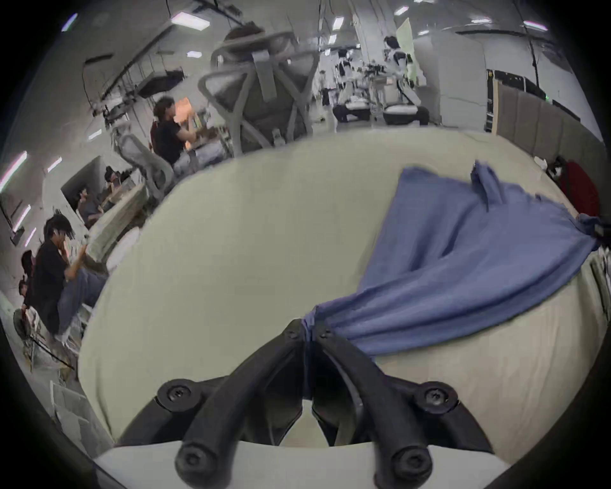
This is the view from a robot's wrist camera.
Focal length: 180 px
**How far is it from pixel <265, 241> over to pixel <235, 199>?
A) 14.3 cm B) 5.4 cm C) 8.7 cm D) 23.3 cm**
D)

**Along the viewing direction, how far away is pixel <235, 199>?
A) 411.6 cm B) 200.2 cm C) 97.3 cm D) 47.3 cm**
D)

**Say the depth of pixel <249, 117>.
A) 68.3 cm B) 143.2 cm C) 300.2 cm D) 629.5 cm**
A)

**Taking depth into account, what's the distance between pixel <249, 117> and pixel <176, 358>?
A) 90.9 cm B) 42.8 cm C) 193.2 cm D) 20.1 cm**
A)

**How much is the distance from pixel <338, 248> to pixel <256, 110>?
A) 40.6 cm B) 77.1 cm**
B)

